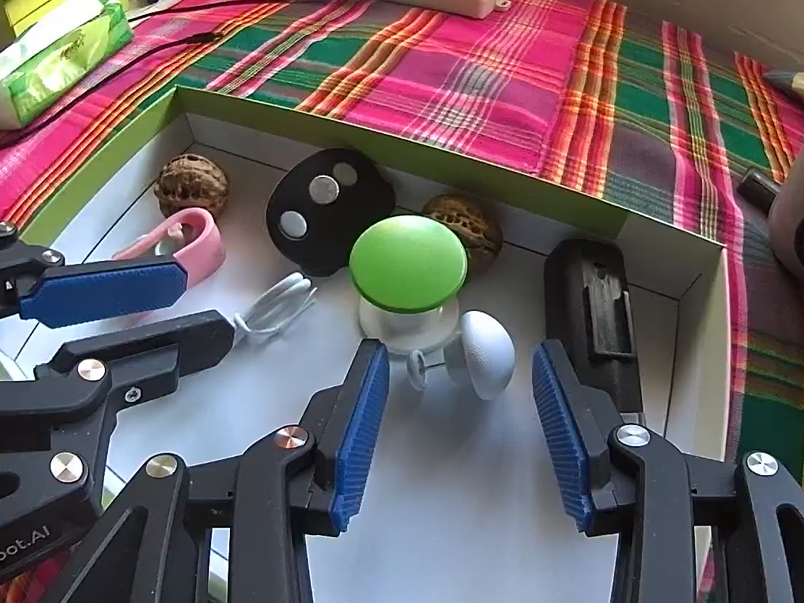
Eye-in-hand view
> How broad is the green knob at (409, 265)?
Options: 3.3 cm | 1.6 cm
3.3 cm
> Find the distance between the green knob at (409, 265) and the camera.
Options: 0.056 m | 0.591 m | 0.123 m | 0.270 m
0.123 m
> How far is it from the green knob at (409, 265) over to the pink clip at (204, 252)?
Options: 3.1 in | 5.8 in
3.1 in
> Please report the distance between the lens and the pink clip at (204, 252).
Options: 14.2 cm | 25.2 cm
14.2 cm
